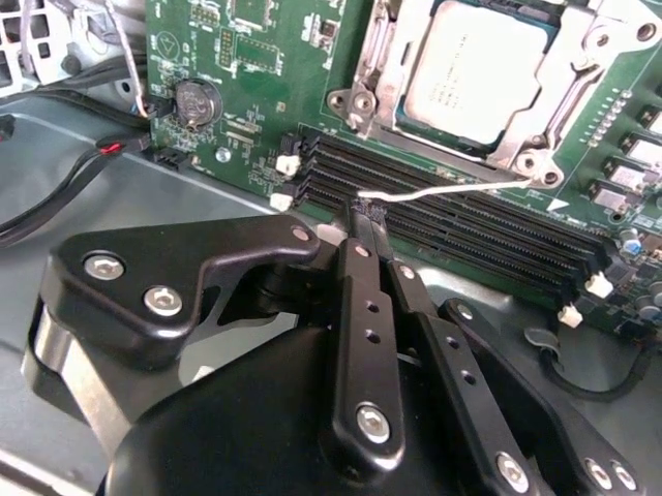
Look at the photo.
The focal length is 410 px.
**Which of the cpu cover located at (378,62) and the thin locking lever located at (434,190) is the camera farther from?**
thin locking lever

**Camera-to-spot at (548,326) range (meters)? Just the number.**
0.198

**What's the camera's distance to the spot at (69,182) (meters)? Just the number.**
0.181

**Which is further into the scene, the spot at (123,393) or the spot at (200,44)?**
spot at (200,44)

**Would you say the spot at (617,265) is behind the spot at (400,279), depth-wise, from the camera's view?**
Yes

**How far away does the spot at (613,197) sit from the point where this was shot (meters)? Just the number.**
0.157

